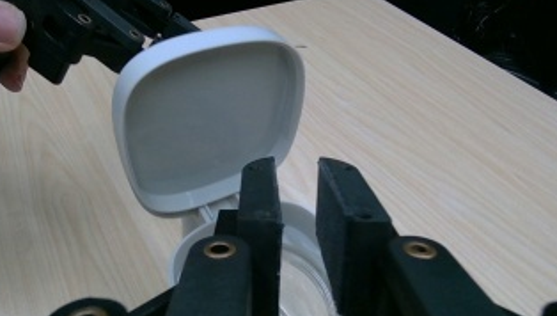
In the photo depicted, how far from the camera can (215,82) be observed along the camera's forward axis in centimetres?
14.4

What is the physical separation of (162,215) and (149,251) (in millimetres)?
116

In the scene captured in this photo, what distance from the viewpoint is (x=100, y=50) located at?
157 mm

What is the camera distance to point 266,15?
53.6 cm

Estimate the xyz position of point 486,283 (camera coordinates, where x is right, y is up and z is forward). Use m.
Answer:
(0.152, -0.091, 0.284)

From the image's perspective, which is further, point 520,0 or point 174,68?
point 520,0

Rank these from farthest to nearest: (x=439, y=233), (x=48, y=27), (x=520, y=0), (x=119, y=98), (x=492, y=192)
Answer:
(x=520, y=0) > (x=492, y=192) > (x=439, y=233) > (x=48, y=27) > (x=119, y=98)

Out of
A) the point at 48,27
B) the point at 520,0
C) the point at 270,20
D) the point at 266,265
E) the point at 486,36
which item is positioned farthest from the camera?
the point at 486,36

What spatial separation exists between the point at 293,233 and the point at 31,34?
14.3 cm

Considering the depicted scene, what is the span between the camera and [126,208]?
286 mm

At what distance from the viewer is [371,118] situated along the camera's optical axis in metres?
0.404

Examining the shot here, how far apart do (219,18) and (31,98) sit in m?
0.255

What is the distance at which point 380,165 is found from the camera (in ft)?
1.163

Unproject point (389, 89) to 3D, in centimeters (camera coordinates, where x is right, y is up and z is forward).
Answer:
(12.6, 7.8, 44.5)

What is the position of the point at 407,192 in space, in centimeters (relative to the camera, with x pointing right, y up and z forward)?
(11.1, -3.0, 33.7)

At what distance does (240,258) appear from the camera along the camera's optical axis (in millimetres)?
68

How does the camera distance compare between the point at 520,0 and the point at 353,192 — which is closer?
the point at 353,192

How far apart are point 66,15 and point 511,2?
79.54 inches

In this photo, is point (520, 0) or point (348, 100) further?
point (520, 0)

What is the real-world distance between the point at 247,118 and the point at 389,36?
43.5 centimetres

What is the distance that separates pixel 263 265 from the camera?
7.6cm

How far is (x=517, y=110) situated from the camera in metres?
0.449

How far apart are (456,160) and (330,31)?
0.829ft
